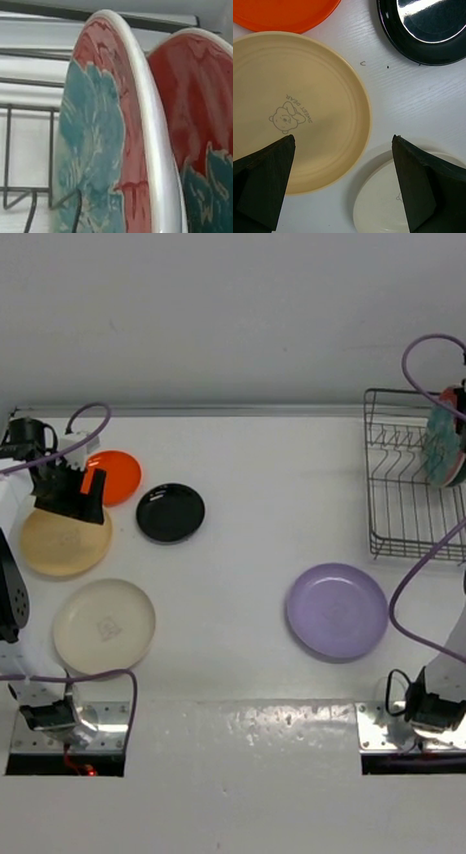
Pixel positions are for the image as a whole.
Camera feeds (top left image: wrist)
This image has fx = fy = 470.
pixel 94,4 vs pixel 173,182, which is further away -> pixel 94,4
pixel 21,211 vs pixel 3,30, which is further away -> pixel 3,30
pixel 35,166 vs pixel 194,15, which is further away -> pixel 194,15
how about pixel 136,6, is it farther than 0.2m from the camera
Return a boolean. -> true
In three-dimensional space, how far apart are pixel 21,211 and pixel 194,15, in meters? -> 0.246
Distance from pixel 136,6 to pixel 3,30, in meters? -> 0.124
